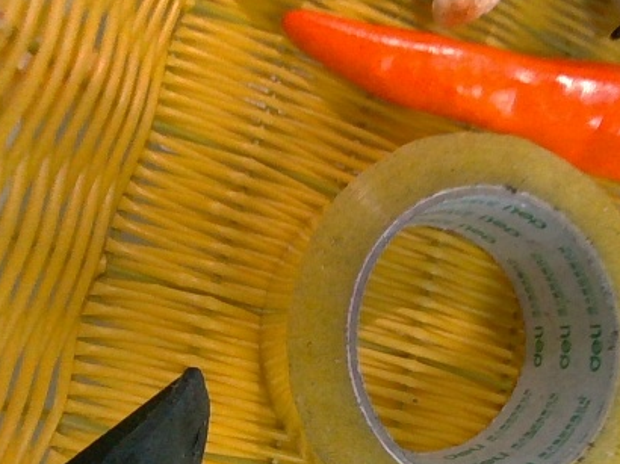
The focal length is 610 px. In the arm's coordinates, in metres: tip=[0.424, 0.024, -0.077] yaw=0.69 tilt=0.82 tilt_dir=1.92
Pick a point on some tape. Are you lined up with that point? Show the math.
Tape: at (312, 349)
Going straight down, the gripper lands at: (362, 398)
Error right in the picture ≈ -0.012 m
Error up in the picture ≈ 0.010 m
Picture right, in the arm's axes = (cos(yaw), sin(yaw)) = (cos(0.69), sin(0.69)) = (0.771, 0.637)
Picture up, in the arm's axes = (-sin(yaw), cos(yaw)) = (-0.637, 0.771)
Move = error right × picture right + error up × picture up = -0.012 × (0.771, 0.637) + 0.010 × (-0.637, 0.771) = (-0.016, 0.000) m
Goal = tip + move = (0.424, 0.024) + (-0.016, 0.000) = (0.408, 0.024) m
Distance to move = √((-0.016)² + 0.000²) = 0.016 m
Lined up (within 0.02 m)? 0.016 < 0.02, so yes
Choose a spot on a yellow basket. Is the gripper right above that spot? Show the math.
Yellow basket: at (56, 200)
Going straight down, the gripper lands at: (362, 398)
Error right in the picture ≈ -0.073 m
Error up in the picture ≈ 0.046 m
Picture right, in the arm's axes = (cos(yaw), sin(yaw)) = (cos(0.69), sin(0.69)) = (0.771, 0.637)
Picture up, in the arm's axes = (-sin(yaw), cos(yaw)) = (-0.637, 0.771)
Move = error right × picture right + error up × picture up = -0.073 × (0.771, 0.637) + 0.046 × (-0.637, 0.771) = (-0.086, -0.011) m
Goal = tip + move = (0.424, 0.024) + (-0.086, -0.011) = (0.338, 0.013) m
Distance to move = √((-0.086)² + (-0.011)²) = 0.087 m
Lined up (within 0.02 m)? 0.087 ≥ 0.02, so no
